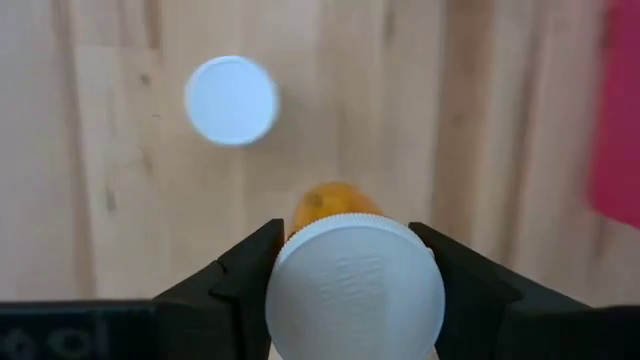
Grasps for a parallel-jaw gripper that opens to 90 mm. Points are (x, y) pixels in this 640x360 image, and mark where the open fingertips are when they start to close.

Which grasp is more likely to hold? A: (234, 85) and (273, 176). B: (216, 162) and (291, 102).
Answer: B

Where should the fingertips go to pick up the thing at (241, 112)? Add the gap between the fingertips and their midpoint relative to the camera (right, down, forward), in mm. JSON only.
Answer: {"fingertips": [[169, 112], [291, 100]], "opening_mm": 58, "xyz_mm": [-43, -37, 157]}

